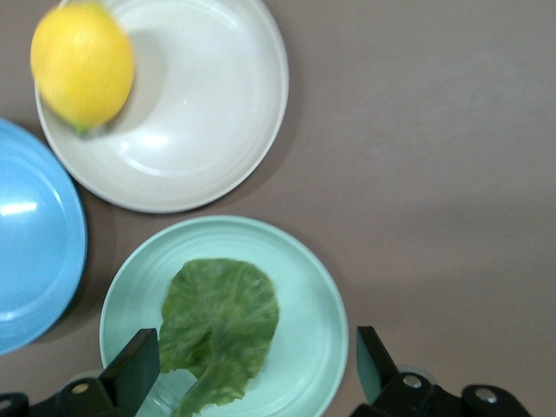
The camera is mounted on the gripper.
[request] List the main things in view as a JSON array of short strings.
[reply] ["yellow lemon", "white plate", "blue plate", "mint green plate", "green leaf", "black gripper fingers"]
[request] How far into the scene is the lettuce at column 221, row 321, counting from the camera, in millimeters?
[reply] 268
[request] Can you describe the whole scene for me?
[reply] Three plates, one white, one blue and one mint green, sit on a plain greyish-brown surface. A yellow lemon is on the white plate and a green leaf that looks like lettuce is on the mint one, while the visible part of the blue plate is empty. Two black gripper fingers reach in at the bottom of the picture.
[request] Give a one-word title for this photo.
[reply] Plates
